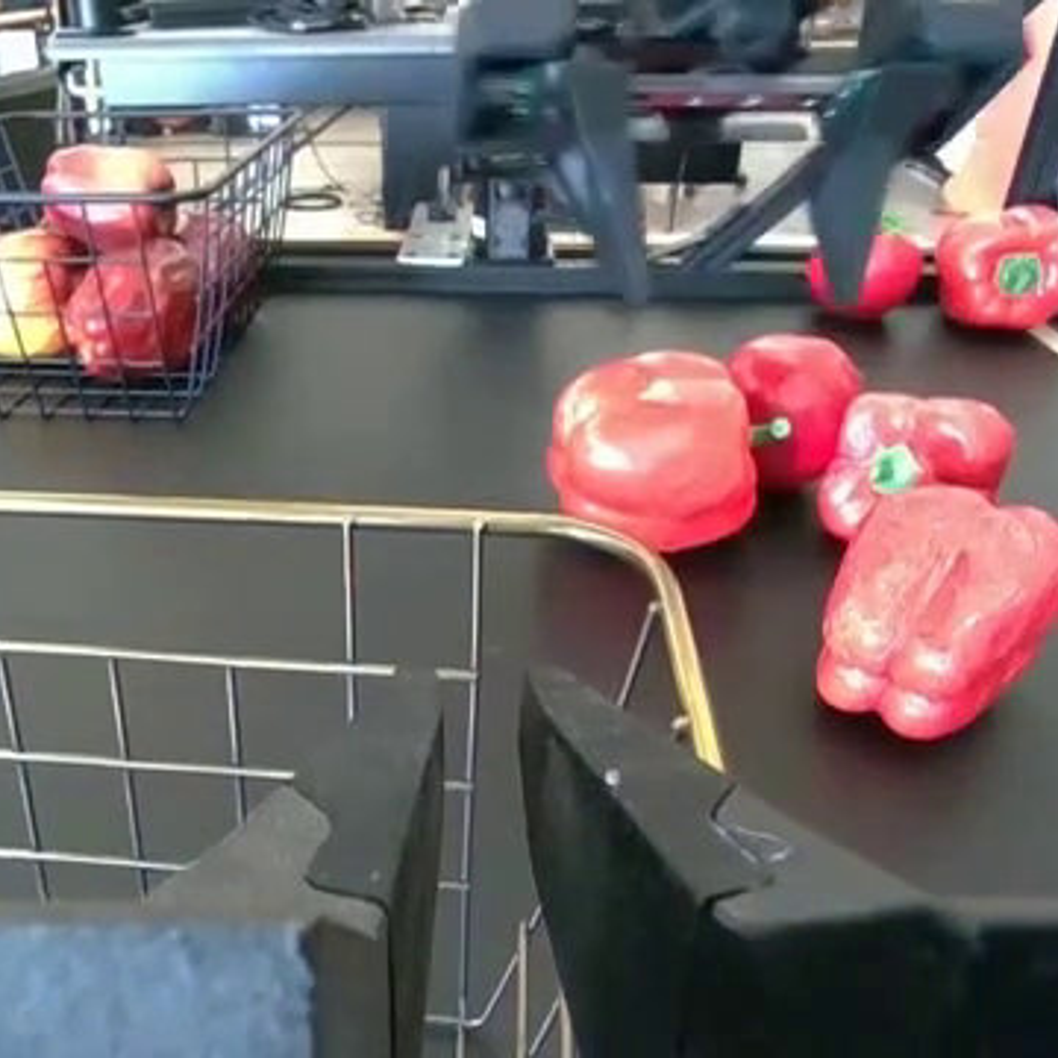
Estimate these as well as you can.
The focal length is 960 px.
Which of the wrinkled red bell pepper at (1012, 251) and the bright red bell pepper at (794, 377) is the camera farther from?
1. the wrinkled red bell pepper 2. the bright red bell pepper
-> 1
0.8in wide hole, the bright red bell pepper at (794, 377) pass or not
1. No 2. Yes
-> 1
